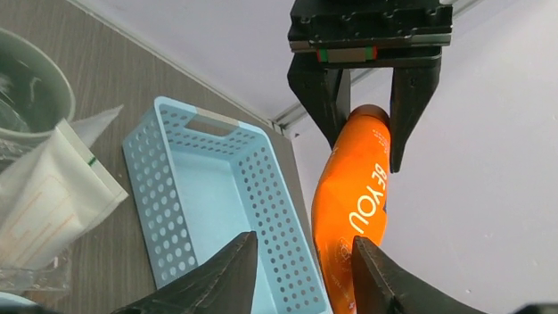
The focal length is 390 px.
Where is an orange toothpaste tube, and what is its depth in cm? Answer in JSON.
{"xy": [349, 214], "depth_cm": 15.3}
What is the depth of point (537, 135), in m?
0.589
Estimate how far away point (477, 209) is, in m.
0.609
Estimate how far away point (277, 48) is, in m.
0.740
